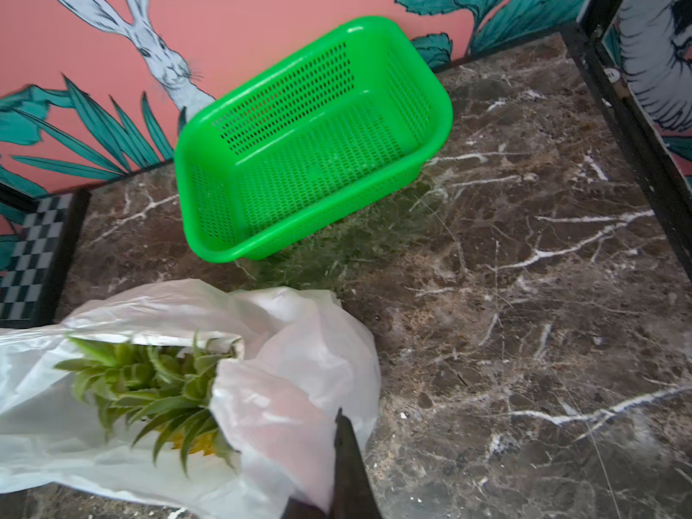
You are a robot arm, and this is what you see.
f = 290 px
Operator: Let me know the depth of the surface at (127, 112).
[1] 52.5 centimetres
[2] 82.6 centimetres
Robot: 1
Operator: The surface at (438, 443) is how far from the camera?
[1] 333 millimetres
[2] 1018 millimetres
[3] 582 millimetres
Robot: 1
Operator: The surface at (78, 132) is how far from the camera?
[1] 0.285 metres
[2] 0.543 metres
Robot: 2
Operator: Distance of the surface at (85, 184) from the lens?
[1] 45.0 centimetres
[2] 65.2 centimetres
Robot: 2
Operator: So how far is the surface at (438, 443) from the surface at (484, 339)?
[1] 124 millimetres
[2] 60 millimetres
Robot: 1
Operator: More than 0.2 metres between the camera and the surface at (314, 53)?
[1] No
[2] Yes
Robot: 2
